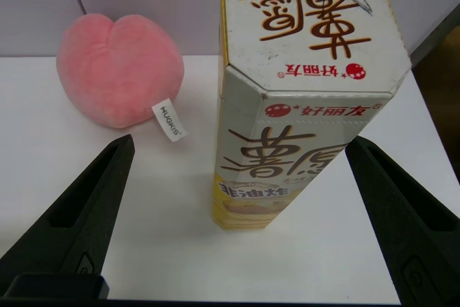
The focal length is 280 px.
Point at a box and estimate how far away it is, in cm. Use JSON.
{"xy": [314, 62], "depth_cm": 8.4}
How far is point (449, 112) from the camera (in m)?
1.26
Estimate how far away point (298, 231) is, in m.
0.27
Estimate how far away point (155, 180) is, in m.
0.29
